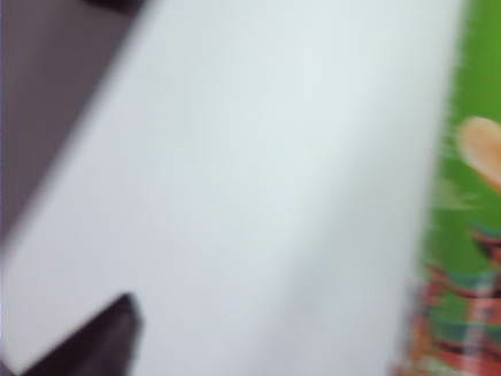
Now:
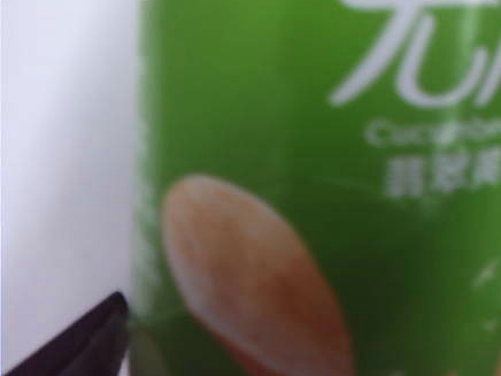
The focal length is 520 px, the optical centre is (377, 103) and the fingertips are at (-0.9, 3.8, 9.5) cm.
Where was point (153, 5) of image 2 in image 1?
[466, 67]
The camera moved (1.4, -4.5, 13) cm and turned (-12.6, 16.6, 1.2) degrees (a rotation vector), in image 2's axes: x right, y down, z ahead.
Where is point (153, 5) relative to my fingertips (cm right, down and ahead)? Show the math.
Match in image 1: (466, 67)
Lens distortion: small
With the camera's turn undone = (466, 67) rotated by (12.6, -16.6, -1.2) degrees = (312, -52)
Shift in x = 312 − 153 = 159 px
Pixels from centre = 312 − 377 = -65 px
Depth = (focal length × move right − pixels from centre × move ahead) ÷ shift = (520 × 1.4 − (-65) × 13) ÷ 159 = (728 − (-845)) ÷ 159 = 1573 ÷ 159 = 9.9 cm
Right of the camera = (x − centre x) × depth ÷ focal length = (153 − 377) × 9.9 ÷ 520 = -4.3 cm
Down from the camera = (y − centre y) × depth ÷ focal length = (5 − 103) × 9.9 ÷ 520 = -1.9 cm
From the fingertips = (right, down, depth) − fingertips = (-4.3, -1.9, 9.9) − (-0.9, 3.8, 9.5) = (-3.4, -5.7, 0.4) cm
Would closing now pinch that exact spot? no
